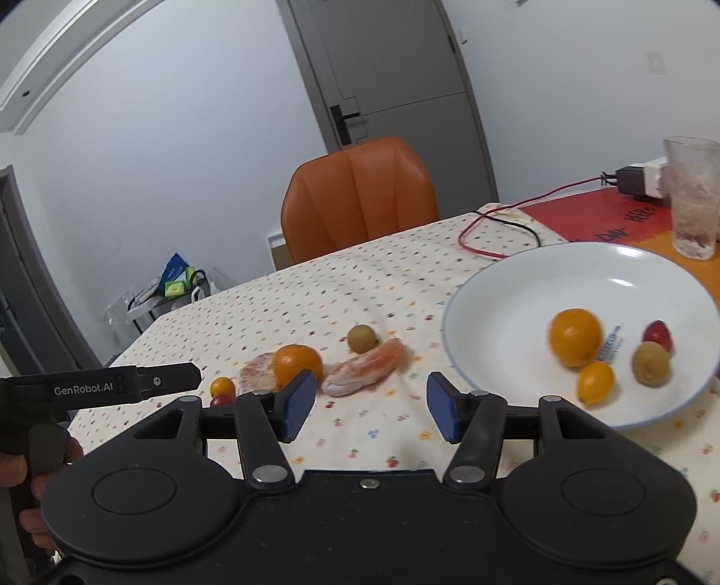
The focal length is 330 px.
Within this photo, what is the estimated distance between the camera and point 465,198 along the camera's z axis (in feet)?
6.24

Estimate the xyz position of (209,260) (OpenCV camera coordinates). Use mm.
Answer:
(-1046, -239, 1998)

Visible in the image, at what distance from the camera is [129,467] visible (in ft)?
0.16

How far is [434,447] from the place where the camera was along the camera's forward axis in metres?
0.19

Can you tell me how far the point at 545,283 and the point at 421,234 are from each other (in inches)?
11.36

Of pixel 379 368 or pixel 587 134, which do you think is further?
pixel 587 134

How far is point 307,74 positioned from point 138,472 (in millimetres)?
1977

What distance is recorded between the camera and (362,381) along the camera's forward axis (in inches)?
9.80

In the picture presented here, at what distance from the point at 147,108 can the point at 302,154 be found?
1.11 meters

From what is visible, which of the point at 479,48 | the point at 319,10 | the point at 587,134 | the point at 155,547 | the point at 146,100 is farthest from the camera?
the point at 146,100

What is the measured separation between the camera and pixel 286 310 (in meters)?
0.43

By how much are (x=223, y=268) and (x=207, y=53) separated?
1396mm

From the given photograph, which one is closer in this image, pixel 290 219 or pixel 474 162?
pixel 290 219

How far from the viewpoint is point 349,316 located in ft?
1.19

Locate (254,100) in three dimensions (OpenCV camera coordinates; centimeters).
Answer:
(-65.6, -112.0, 159.3)

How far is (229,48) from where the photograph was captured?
1424mm

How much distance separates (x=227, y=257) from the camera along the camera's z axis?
6.564ft

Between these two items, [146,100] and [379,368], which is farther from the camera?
[146,100]

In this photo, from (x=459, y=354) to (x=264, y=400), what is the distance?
0.470 ft

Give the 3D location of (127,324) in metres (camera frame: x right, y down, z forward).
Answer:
(-1.851, 0.209, 2.065)

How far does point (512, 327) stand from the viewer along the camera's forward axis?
0.826ft

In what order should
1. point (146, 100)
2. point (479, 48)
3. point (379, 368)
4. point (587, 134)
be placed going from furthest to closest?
point (146, 100), point (479, 48), point (587, 134), point (379, 368)

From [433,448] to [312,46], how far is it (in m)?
1.99
